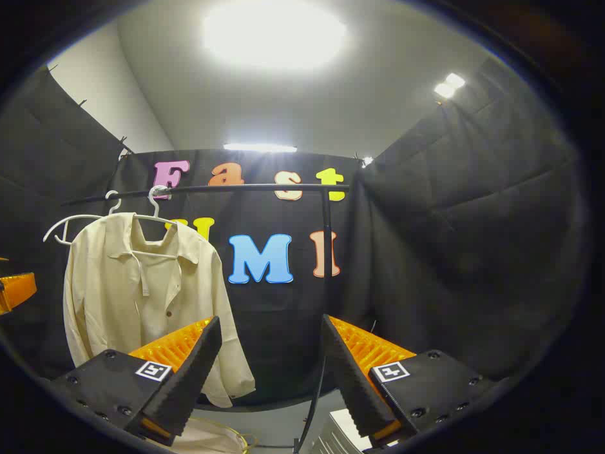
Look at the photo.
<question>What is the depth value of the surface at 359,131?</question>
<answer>256.8 cm</answer>
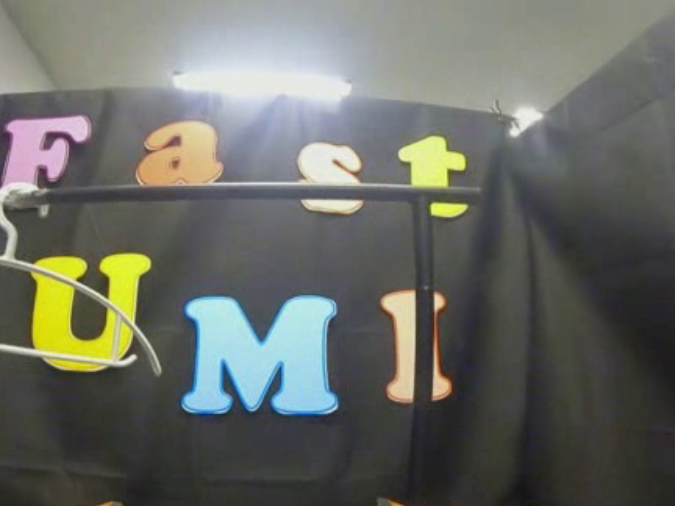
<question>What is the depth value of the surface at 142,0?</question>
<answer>219.3 cm</answer>
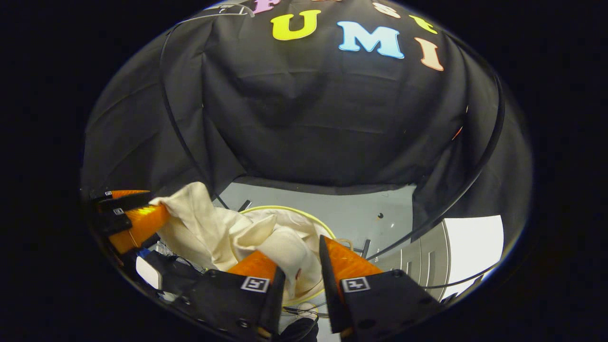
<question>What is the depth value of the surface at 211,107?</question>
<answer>69.7 cm</answer>
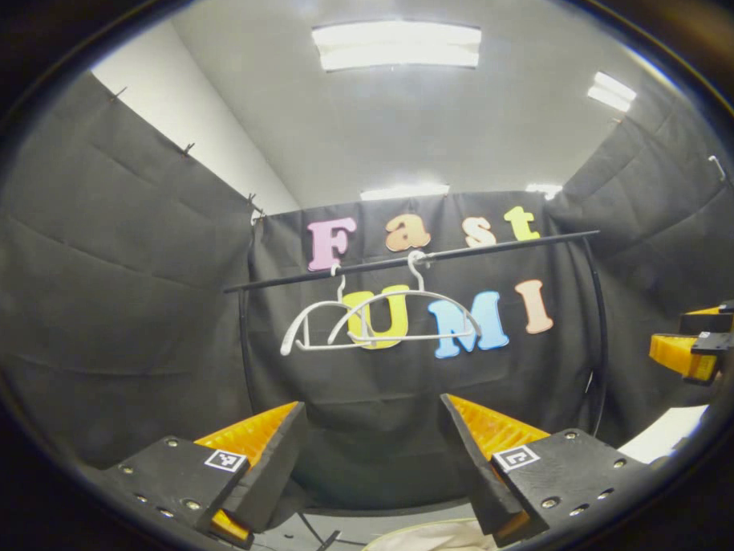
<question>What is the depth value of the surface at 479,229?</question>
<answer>113.6 cm</answer>
